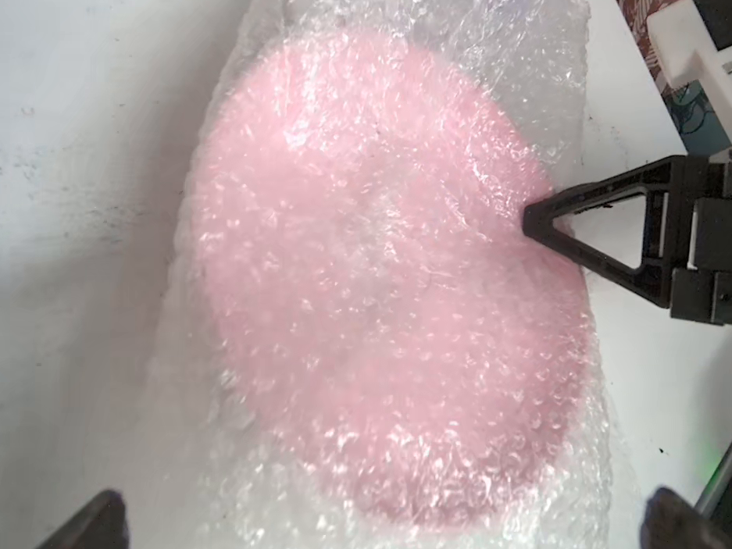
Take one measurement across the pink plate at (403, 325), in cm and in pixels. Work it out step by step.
Real size ≈ 17.7 cm
Edges: (310, 38), (469, 521)
Apparent size = √((469 − 310)² + (521 − 38)²) = 508 px
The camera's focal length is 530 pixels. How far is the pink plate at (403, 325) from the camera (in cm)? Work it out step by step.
Distance from the camera = focal length × real size / apparent size = 530 × 17.7 / 508 = 18.5 cm
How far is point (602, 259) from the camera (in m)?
0.25
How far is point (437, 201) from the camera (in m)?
0.23
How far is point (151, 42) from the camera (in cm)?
23.4
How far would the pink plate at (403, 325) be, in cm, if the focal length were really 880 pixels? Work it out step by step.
Distance from the camera = focal length × real size / apparent size = 880 × 17.7 / 508 = 30.7 cm
